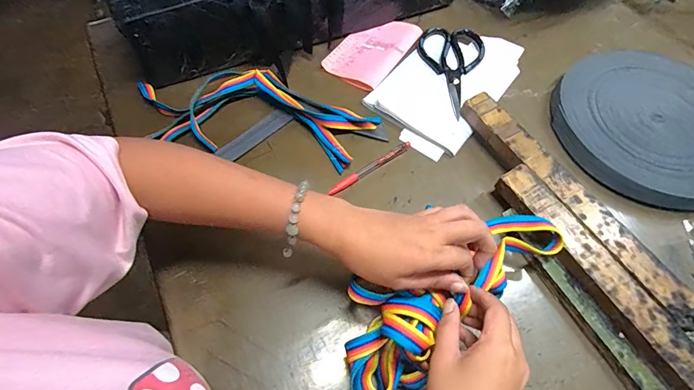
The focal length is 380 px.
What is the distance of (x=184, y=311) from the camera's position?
1.332ft

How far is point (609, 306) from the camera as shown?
1.240 feet

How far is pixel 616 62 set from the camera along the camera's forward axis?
1.849 ft

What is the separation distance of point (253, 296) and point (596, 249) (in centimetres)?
37.2

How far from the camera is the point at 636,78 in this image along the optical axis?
55.2 centimetres

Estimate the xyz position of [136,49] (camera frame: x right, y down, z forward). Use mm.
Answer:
(-287, -197, 521)

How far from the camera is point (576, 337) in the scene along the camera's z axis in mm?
398

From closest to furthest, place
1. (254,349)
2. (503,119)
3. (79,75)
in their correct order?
(254,349) < (503,119) < (79,75)

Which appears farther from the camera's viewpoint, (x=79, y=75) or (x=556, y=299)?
(x=79, y=75)

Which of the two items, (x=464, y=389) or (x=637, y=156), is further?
(x=637, y=156)

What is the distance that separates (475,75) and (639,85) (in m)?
0.233

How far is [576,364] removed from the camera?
38.5 centimetres

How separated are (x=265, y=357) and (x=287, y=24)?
44.3 centimetres

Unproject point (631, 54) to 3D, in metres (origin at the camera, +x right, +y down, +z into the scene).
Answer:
(0.431, -0.212, 0.573)

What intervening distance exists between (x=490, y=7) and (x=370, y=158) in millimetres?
400

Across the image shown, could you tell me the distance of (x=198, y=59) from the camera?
0.553m

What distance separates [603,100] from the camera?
534mm

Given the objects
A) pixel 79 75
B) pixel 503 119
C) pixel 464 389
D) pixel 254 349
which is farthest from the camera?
pixel 79 75

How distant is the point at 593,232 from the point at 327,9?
0.455 meters

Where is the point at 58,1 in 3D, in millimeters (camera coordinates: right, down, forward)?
(-337, -225, 449)

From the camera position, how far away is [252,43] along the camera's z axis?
0.556 meters

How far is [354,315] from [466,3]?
1.878 ft

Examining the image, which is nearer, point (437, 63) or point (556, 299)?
point (556, 299)
